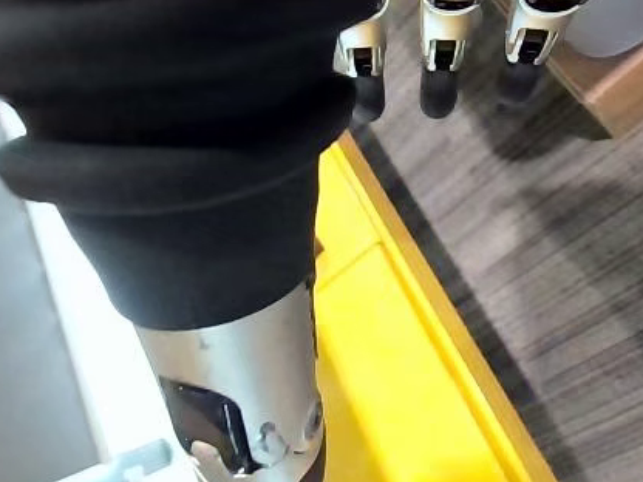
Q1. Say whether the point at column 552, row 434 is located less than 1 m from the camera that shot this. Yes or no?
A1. yes

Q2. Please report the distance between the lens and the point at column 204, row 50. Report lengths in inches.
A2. about 1.8 in

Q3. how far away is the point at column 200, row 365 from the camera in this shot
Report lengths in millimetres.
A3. about 68 mm

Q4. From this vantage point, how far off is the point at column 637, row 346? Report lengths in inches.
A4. about 21.0 in

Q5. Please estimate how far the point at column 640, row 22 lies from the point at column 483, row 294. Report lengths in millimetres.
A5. about 401 mm

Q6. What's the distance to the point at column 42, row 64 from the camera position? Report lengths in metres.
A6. about 0.048 m

